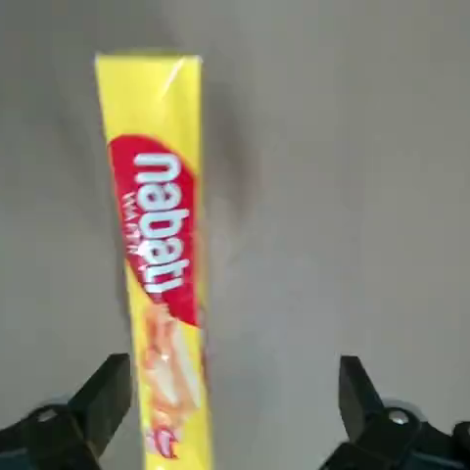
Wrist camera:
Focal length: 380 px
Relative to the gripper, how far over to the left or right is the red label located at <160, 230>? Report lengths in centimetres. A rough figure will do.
3 cm left.

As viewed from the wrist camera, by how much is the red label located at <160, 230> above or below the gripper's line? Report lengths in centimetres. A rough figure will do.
5 cm up.

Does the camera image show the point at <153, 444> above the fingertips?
No.

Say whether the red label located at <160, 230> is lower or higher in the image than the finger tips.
Higher.

